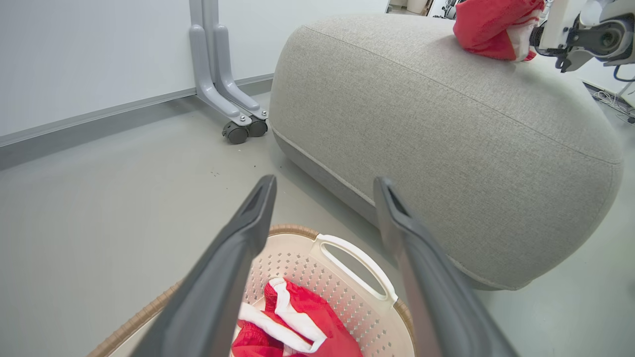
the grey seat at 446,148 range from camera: 31cm
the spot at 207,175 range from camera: 54cm
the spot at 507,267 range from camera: 32cm
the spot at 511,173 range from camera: 28cm
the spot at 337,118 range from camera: 40cm
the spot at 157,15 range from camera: 51cm
